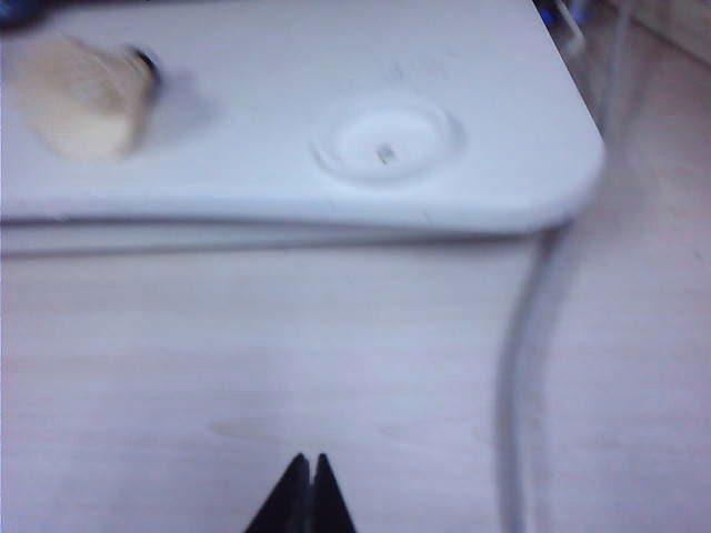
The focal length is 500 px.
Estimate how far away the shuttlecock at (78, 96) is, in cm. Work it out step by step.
Physical size ≈ 6.2 cm
Edges: (66, 155), (89, 44)
Apparent size = √((89 − 66)² + (155 − 44)²) = 113 px
Depth = focal length × physical size ÷ apparent size = 500 × 6.2 ÷ 113 = 27.4 cm
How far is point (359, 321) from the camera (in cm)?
26.1
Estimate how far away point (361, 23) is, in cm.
36.6
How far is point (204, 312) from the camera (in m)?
0.276
